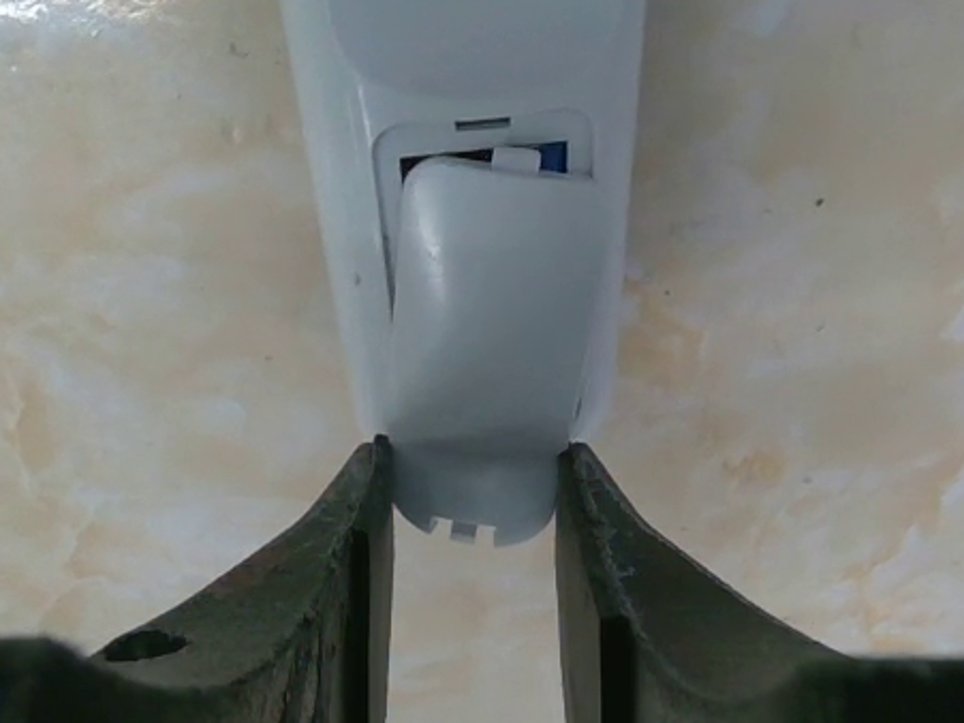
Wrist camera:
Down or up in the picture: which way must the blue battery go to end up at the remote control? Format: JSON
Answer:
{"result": "up"}
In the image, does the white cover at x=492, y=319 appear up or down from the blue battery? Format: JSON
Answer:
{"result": "down"}
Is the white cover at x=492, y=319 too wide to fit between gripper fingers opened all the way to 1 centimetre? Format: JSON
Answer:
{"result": true}
